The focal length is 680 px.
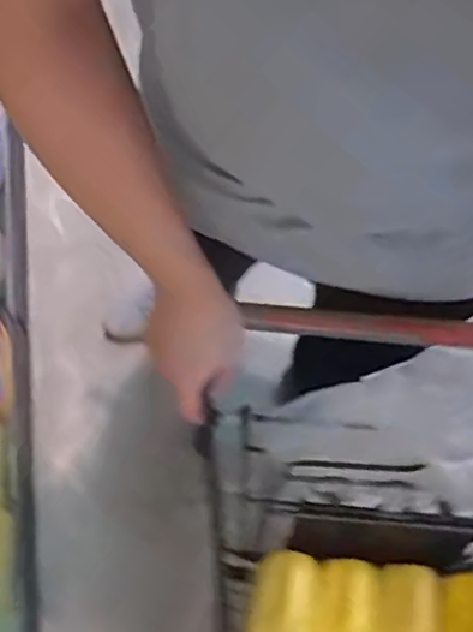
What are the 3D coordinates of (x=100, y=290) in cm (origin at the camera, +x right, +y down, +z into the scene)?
(-32.0, -6.1, 158.0)

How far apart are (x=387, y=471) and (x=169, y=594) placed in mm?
879

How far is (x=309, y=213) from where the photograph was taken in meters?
0.496

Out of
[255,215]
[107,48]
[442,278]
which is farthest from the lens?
[442,278]

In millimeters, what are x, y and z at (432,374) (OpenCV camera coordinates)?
(190, 57, 671)

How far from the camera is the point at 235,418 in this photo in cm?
66.7

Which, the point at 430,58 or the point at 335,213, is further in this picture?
the point at 335,213

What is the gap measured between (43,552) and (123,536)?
16.6 cm

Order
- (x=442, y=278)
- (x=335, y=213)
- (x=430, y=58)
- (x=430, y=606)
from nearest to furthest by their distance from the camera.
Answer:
(x=430, y=58), (x=335, y=213), (x=442, y=278), (x=430, y=606)

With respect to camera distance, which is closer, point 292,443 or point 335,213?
point 335,213

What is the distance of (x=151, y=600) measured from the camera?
1.362 meters

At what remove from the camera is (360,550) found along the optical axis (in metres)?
0.888

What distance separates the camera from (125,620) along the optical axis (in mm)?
1339

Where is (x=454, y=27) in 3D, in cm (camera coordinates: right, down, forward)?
(9.6, -12.7, 30.8)

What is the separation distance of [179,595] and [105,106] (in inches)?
45.52

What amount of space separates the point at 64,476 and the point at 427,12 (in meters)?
1.320

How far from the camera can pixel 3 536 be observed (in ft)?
3.906

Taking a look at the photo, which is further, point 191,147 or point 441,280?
point 441,280

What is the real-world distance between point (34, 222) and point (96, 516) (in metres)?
0.824

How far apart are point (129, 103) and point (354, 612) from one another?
0.662 metres

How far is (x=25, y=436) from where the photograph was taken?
1403 millimetres

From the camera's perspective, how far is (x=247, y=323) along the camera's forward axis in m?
0.630

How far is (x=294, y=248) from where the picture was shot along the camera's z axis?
1.878ft
